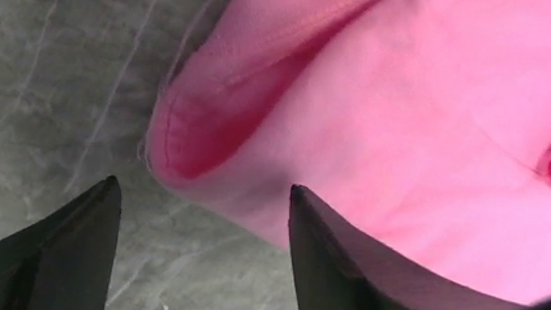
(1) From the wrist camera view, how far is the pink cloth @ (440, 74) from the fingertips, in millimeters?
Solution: approx. 86 mm
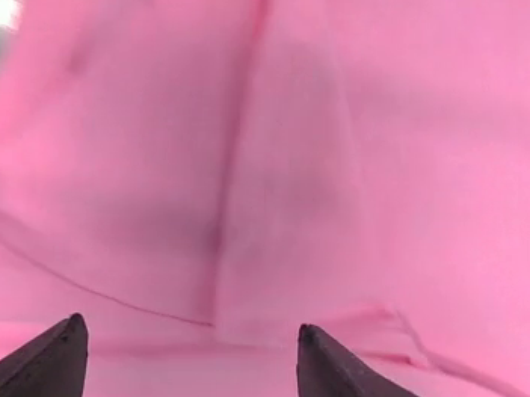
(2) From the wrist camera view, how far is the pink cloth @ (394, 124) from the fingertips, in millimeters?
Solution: approx. 143 mm
